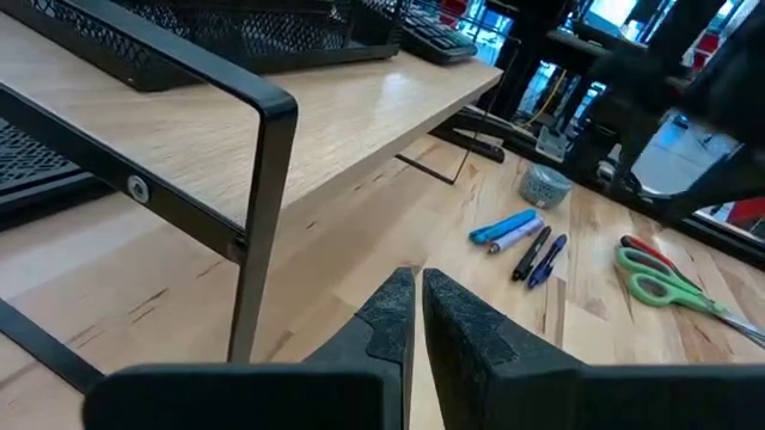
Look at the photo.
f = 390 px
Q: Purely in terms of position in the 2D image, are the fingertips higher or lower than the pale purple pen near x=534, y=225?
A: lower
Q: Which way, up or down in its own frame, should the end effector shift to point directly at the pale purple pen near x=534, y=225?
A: down
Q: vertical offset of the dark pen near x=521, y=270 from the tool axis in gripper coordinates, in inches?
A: down 4.6 inches
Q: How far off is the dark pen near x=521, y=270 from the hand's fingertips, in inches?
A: 11.4 inches
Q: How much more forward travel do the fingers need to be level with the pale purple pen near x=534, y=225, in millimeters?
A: 329 millimeters
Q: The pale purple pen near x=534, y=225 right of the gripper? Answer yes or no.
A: yes
